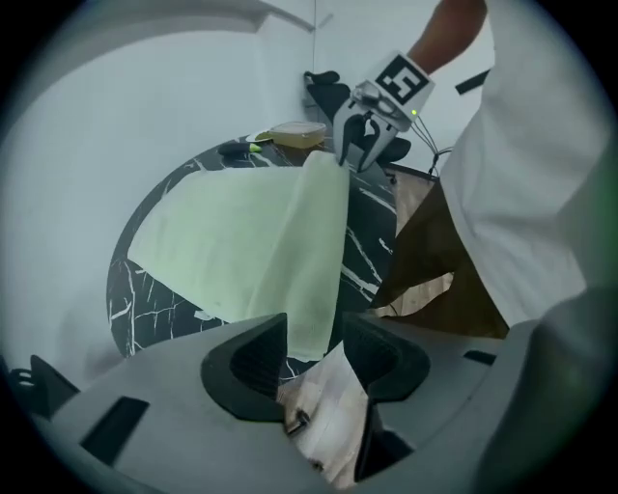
The depth of the surface at (200, 143) is 51.1 centimeters.
The towel @ (241, 241) is at a depth of 20.0 centimeters.
The depth of the surface at (393, 287) is 42.8 centimeters.
From the lens, the surface at (263, 123) is about 78.6 centimeters away.
As the crow flies, the surface at (393, 287) to the surface at (294, 378) is 42.4 centimeters.
The surface at (294, 378) appears at a camera distance of 11.1 centimeters.
